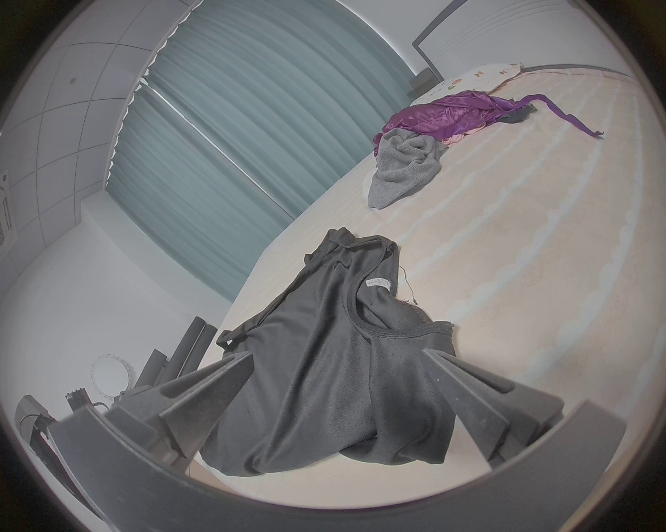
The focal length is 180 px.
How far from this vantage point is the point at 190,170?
4.493 ft

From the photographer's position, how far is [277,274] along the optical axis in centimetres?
65.0

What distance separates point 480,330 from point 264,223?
1.879m

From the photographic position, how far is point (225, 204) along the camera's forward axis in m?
1.601

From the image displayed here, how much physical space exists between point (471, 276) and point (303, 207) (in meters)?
1.650

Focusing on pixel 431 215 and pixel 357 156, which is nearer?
pixel 431 215

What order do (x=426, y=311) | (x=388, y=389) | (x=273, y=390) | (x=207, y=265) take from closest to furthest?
(x=388, y=389)
(x=426, y=311)
(x=273, y=390)
(x=207, y=265)

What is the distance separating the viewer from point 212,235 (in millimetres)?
1800

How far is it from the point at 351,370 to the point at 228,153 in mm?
1875

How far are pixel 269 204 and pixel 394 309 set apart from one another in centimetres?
171.7

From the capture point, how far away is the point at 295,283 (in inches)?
16.36

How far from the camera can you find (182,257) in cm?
195.0

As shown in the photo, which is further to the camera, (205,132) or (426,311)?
(205,132)

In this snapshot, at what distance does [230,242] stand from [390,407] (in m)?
2.146

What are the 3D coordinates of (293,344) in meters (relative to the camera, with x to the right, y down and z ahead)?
(-0.064, 0.128, 0.277)

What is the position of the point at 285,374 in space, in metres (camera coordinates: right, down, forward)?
(-0.069, 0.158, 0.235)

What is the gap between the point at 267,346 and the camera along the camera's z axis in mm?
328

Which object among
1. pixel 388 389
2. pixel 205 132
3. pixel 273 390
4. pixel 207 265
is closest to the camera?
pixel 388 389

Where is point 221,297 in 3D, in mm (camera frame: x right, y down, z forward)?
(-1592, 445, 2300)

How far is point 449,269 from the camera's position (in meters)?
0.171

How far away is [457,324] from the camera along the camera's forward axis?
13.2cm

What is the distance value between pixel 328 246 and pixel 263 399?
1.037 ft

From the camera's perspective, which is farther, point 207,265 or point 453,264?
point 207,265
